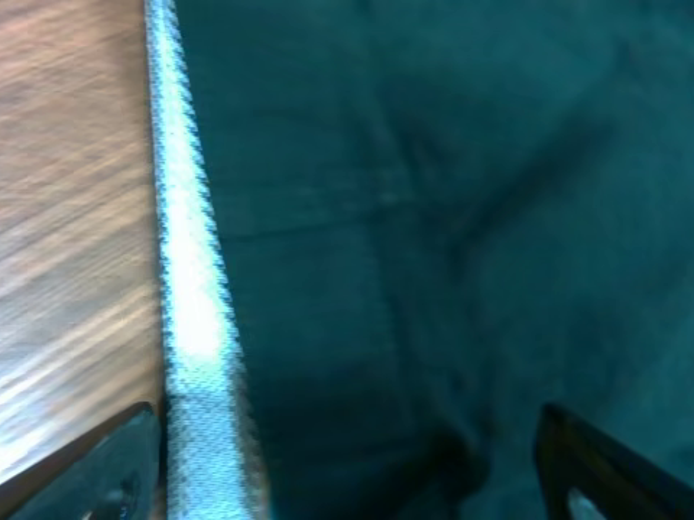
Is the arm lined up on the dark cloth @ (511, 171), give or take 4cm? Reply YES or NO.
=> NO.
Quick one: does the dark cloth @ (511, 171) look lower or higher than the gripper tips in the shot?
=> Higher.
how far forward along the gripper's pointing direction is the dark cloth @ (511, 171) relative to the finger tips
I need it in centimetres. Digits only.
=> 6.2
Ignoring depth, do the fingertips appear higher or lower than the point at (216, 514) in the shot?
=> Higher.
